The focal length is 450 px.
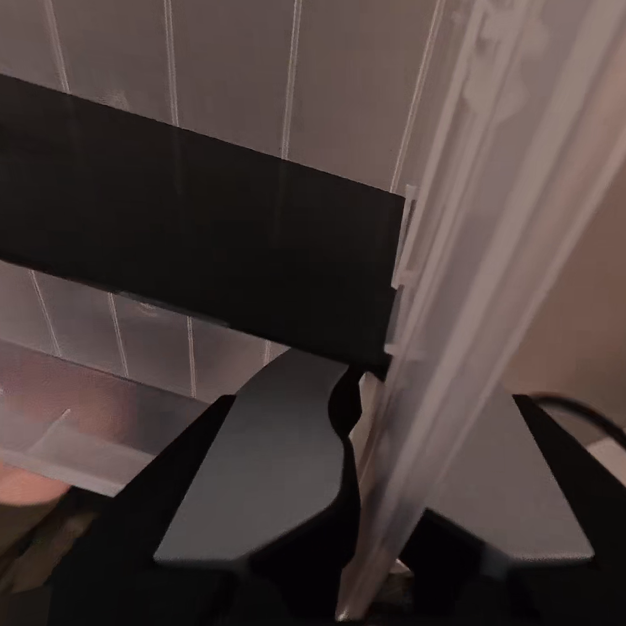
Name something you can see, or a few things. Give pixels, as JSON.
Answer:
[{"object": "clear plastic bin", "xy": [496, 218]}]

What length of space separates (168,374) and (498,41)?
196 millimetres

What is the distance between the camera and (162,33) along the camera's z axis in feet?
0.46

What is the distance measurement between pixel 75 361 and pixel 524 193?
22.7 cm

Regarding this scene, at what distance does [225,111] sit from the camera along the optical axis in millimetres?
147

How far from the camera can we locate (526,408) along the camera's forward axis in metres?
0.09

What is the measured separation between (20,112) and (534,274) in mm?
146

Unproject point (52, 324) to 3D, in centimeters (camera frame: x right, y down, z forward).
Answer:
(-11.2, 0.6, 21.7)

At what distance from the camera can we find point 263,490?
75mm

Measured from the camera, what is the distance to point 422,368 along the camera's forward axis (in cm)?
6.2

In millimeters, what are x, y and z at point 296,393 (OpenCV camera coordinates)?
(-3, 18, 96)

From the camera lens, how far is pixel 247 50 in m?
0.14

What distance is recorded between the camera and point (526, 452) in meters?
0.07

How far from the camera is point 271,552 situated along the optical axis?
0.06 metres

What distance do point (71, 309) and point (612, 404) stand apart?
12.40 inches
